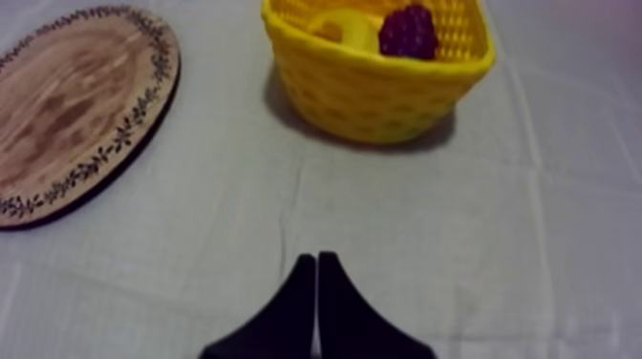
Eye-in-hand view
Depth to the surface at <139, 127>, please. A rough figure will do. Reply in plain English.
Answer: Maybe 29 centimetres.
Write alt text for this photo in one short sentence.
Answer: A yellow basket and a round wooden-looking board on a pale cloth, seen from above a dark gripper.
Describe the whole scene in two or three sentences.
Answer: A yellow basket holding a yellow curved item and a bumpy purple item sits on a pale, creased cloth. To its left is a round wooden-looking board with a dark leafy border, partly cut off by the edge of the photo. The dark tips of a gripper show at the bottom.
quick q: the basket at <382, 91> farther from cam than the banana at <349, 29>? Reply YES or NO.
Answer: NO
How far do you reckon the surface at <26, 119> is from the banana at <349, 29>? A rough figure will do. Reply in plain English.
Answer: That's roughly 36 centimetres.
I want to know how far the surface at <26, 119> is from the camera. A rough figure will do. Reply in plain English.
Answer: About 29 centimetres from the camera.
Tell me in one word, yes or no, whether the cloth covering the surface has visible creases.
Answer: Yes
